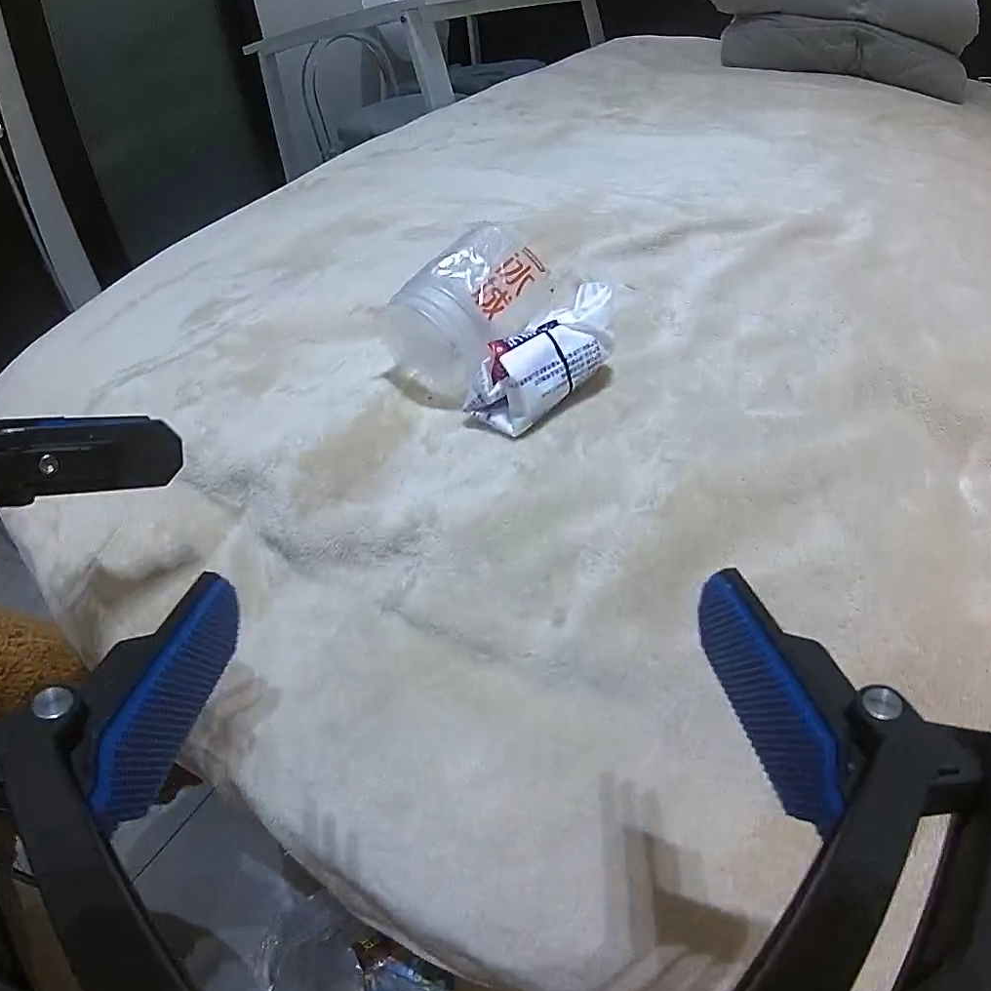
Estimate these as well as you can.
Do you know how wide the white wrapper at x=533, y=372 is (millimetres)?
The white wrapper at x=533, y=372: about 37 millimetres.

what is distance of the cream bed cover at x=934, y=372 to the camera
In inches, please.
10 inches or so.

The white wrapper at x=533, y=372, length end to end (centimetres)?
close to 9 centimetres

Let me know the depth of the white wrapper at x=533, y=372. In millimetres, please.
Roughly 271 millimetres from the viewpoint.

